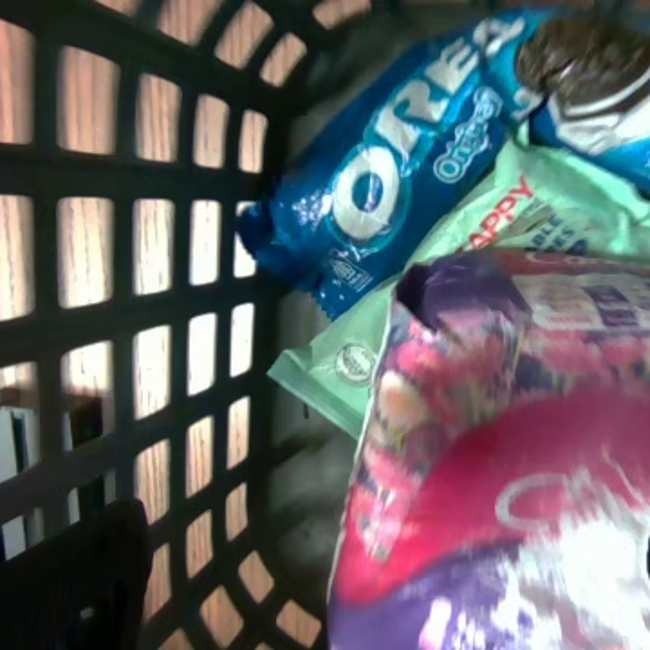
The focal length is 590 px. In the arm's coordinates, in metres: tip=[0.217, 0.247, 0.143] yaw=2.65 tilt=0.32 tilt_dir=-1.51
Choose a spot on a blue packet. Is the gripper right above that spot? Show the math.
Blue packet: pixel (398, 156)
Where the gripper would land: (425, 437)
Offset right in the picture ≈ -0.016 m
Offset up in the picture ≈ 0.068 m
Picture right, in the arm's axes = (cos(yaw), sin(yaw)) = (cos(2.65), sin(2.65)) = (-0.882, 0.472)
Picture up, in the arm's axes = (-sin(yaw), cos(yaw)) = (-0.472, -0.882)
Move = offset right × picture right + offset up × picture up = -0.016 × (-0.882, 0.472) + 0.068 × (-0.472, -0.882) = (-0.018, -0.068) m
Goal = tip + move = (0.217, 0.247) + (-0.018, -0.068) = (0.199, 0.179) m
Length of the move = √((-0.018)² + (-0.068)²) = 0.070 m
Lined up (within 0.02 m)? 0.070 ≥ 0.02, so no
